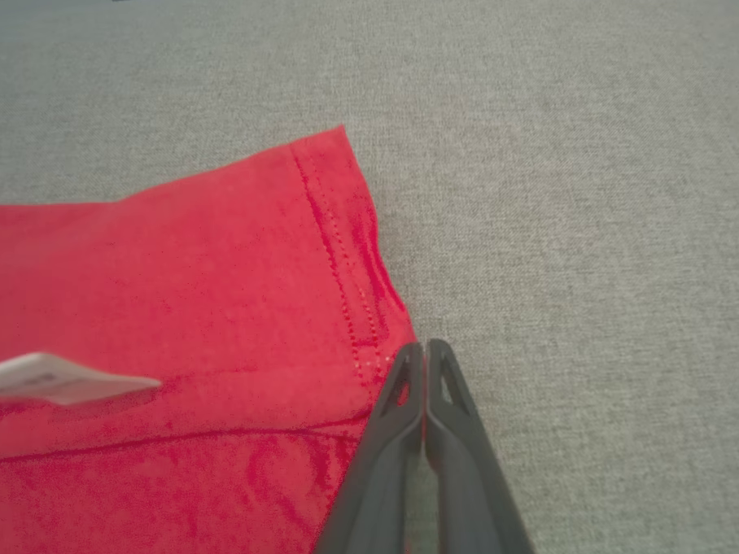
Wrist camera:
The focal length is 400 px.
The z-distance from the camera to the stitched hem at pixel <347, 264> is 120 millimeters.
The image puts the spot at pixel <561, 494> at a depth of 93 millimeters.
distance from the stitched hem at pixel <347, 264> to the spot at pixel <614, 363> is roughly 83 millimeters
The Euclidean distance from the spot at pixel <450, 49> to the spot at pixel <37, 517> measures 219 millimeters.
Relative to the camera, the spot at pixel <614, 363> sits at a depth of 108 millimeters.
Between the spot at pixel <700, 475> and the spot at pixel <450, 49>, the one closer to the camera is the spot at pixel <700, 475>.
